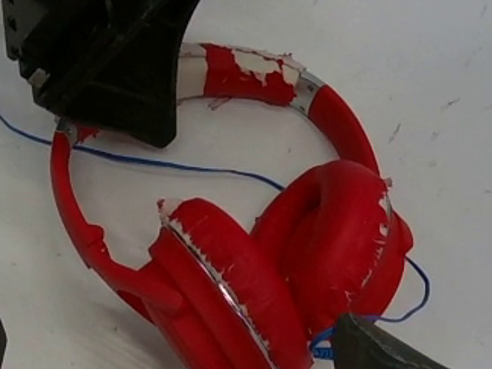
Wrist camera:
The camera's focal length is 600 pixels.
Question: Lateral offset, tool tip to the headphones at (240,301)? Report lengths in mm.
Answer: For the headphones at (240,301): 25 millimeters right.

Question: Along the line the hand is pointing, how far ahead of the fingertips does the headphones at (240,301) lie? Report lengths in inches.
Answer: 2.0 inches in the pointing direction.

